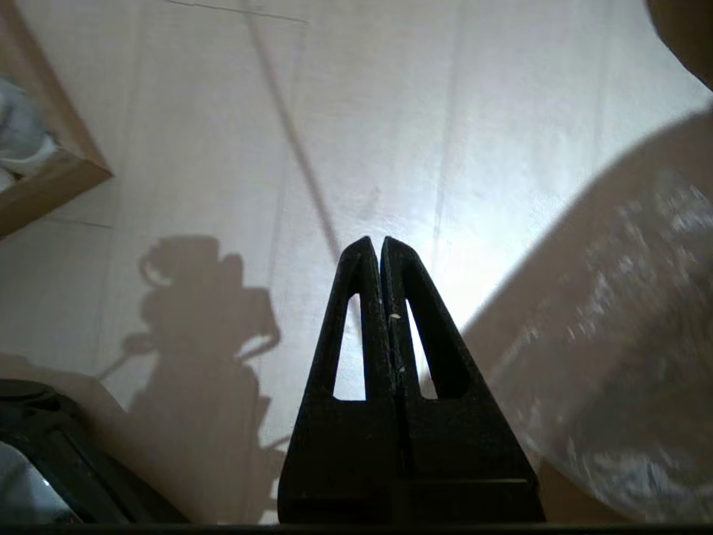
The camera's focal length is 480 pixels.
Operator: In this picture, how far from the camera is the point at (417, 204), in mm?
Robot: 612 millimeters
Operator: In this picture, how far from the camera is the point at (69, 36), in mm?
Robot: 590 millimeters
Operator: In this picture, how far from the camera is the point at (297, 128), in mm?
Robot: 605 millimeters
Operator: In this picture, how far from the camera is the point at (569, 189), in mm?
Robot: 624 millimeters
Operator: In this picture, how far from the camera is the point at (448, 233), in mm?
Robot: 613 millimeters
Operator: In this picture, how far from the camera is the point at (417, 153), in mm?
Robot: 614 millimeters
